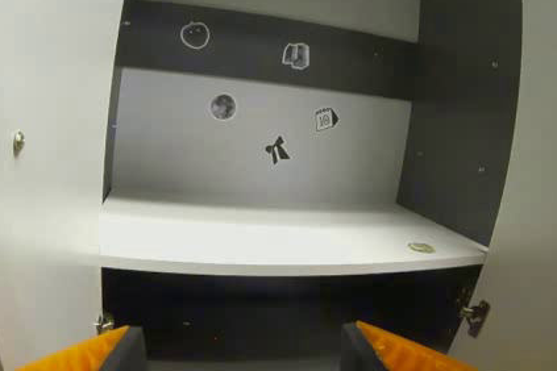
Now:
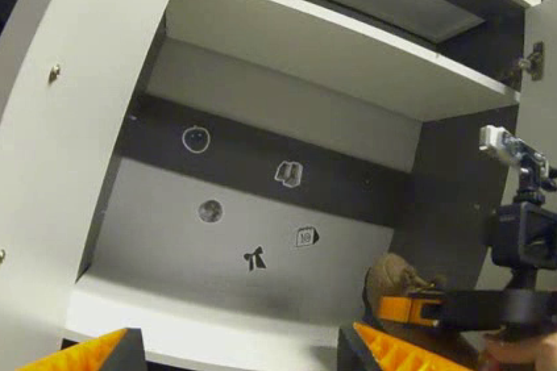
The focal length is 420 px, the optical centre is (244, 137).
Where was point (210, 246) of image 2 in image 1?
[229, 143]
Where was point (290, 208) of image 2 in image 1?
[303, 91]
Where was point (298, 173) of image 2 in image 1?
[305, 53]
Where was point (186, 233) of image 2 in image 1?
[202, 134]
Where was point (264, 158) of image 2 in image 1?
[268, 43]
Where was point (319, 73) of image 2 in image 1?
out of view
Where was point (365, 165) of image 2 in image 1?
[371, 43]
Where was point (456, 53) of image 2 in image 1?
out of view
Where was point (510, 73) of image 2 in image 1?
out of view
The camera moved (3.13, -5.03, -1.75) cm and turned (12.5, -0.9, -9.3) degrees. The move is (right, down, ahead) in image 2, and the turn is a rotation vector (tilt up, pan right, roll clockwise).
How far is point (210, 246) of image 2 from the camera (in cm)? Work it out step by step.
In image 1: (229, 143)
Lens distortion: too large to triangulate
Depth: about 66.6 cm
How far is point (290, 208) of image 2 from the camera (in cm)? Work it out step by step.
In image 1: (303, 91)
Lens distortion: too large to triangulate
Depth: about 69.4 cm
